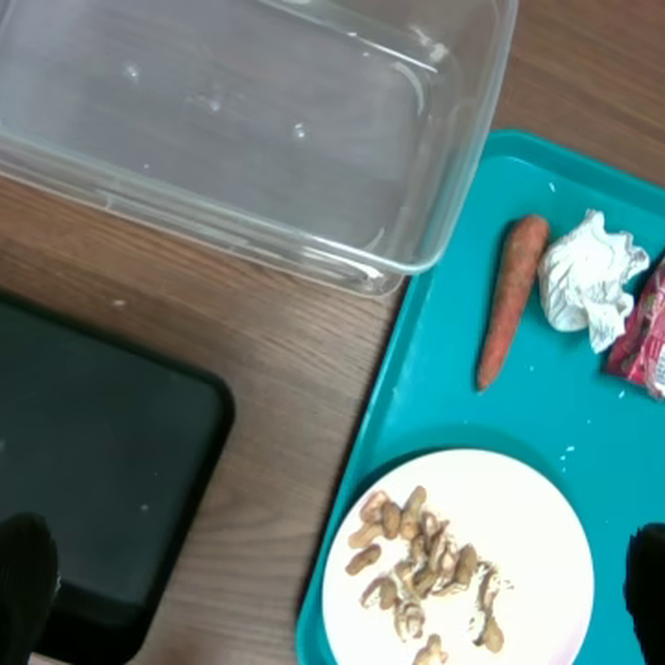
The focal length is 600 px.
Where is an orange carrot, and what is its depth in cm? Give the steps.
Location: (529, 233)
Edges: (484, 388), (534, 214)
Span in the image = sqrt((534 - 484)^2 + (388 - 214)^2) = 181 px
Actual span ≈ 12.4 cm
Distance from the camera = focal length * actual span / span in the image = 600 * 12.4 / 181 = 41.1 cm
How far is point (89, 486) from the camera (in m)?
0.385
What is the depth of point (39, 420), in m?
0.382
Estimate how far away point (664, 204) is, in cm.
44.4
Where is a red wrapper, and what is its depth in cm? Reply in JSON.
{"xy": [651, 357], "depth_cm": 42.2}
